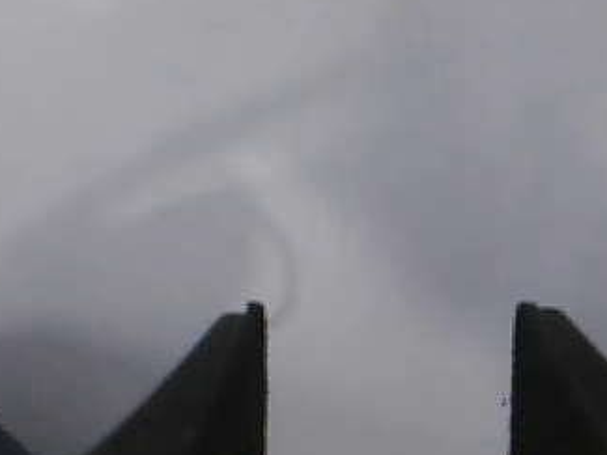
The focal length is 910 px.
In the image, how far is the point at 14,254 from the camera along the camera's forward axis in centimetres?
28.2

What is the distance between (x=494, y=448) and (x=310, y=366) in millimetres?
55

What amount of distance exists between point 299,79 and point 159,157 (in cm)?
4.8

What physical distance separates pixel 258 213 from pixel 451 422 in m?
0.081

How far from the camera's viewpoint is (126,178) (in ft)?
0.924

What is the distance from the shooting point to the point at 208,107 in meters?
0.282

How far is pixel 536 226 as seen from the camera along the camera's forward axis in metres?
0.255

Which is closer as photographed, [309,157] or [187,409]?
[187,409]

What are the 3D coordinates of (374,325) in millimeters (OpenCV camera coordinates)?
(20, 27, 258)

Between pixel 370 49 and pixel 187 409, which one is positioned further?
pixel 370 49

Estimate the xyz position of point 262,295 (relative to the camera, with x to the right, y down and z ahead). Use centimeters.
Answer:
(-1.2, 1.9, 26.6)

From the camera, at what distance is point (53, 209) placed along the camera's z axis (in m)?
0.283

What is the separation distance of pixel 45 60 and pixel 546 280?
16.9cm

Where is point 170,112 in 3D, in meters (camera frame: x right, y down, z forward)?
(-0.040, -0.035, 0.284)

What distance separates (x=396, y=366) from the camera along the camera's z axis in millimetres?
254

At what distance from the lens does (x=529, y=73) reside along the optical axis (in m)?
0.266

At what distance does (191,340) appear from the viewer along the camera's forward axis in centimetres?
26.7

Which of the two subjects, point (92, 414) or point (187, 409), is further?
point (92, 414)

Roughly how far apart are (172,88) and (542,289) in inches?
5.01

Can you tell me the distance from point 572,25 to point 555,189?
0.170ft

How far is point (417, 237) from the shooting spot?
261mm
